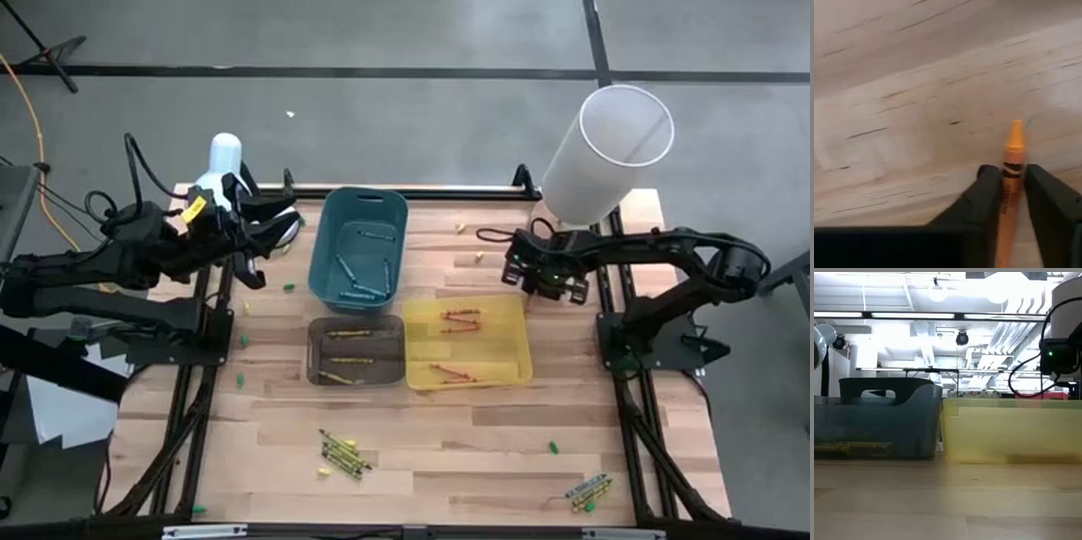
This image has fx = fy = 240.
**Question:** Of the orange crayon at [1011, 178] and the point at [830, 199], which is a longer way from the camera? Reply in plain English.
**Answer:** Checking the orange crayon at [1011, 178] against the point at [830, 199], the farther from the camera turns out to be the point at [830, 199].

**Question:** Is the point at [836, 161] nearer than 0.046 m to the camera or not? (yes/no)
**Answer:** no

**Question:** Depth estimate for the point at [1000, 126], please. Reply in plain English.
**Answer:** The point at [1000, 126] appears at a camera distance of 0.091 m.

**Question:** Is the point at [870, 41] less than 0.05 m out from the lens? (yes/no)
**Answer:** no

